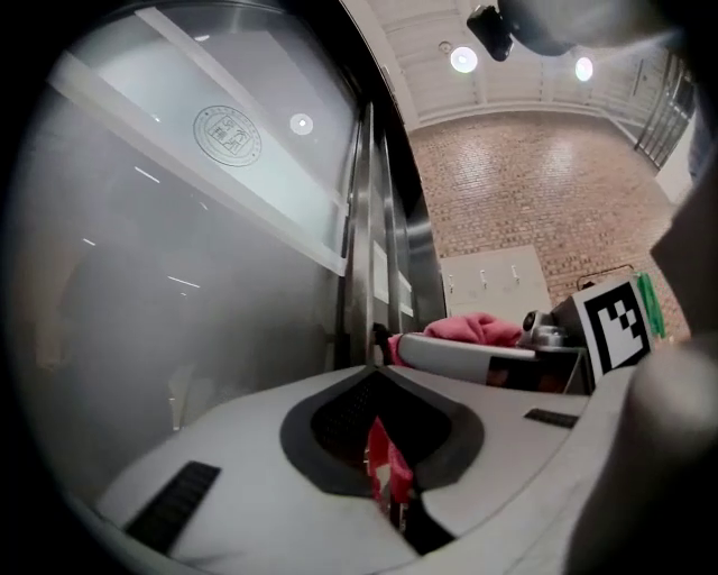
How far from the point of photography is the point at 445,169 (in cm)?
223.9

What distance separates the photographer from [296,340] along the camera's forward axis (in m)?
0.27

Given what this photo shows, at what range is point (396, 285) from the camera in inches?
22.89

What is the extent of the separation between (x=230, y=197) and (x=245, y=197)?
0.02 meters

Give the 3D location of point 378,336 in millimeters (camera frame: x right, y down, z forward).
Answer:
(27, 105, 333)

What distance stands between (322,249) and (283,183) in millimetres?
159

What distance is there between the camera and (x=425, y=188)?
7.541 feet

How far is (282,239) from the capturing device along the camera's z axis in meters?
0.27

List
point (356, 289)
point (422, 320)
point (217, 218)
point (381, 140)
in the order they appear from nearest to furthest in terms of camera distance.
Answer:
1. point (217, 218)
2. point (356, 289)
3. point (381, 140)
4. point (422, 320)

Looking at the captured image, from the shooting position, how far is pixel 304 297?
305 millimetres

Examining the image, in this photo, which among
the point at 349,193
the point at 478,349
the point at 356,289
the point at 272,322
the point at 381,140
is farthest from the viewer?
the point at 381,140

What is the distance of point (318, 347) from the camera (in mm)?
315

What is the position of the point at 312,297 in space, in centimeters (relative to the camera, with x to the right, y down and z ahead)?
(-10.4, 2.4, 32.3)

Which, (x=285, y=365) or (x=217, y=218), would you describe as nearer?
(x=217, y=218)

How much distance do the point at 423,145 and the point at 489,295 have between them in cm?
308.8

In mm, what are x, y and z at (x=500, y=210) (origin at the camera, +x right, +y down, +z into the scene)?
(1732, -952, 1715)

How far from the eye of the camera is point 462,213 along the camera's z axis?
1.94m

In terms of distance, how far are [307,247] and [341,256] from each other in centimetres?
11.8

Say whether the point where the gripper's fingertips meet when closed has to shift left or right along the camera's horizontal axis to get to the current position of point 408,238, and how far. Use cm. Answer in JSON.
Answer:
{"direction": "right", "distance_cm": 38.7}

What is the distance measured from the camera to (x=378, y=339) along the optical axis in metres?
0.33

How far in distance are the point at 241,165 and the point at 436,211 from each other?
239.1cm

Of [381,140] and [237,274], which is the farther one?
[381,140]

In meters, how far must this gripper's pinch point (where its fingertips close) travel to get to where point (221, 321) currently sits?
0.19

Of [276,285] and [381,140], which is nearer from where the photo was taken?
[276,285]

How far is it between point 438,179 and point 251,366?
2991 millimetres

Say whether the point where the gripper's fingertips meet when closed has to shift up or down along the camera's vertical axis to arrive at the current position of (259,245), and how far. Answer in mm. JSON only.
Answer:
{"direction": "up", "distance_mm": 113}

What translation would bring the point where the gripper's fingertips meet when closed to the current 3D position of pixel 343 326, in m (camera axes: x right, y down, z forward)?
(-0.060, 0.046, 0.285)
